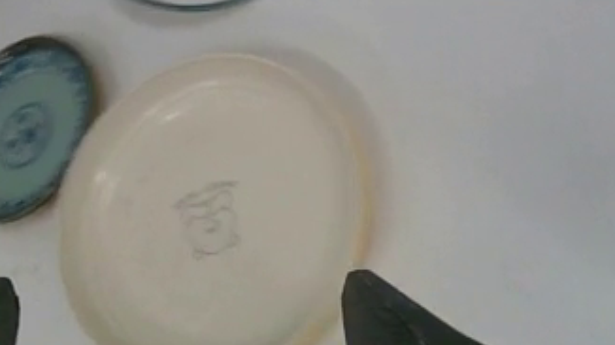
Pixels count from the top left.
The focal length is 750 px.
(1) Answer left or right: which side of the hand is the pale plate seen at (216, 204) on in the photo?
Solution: Right
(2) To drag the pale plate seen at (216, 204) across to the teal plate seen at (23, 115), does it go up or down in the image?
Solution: Up
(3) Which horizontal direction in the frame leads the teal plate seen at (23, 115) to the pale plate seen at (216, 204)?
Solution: Right
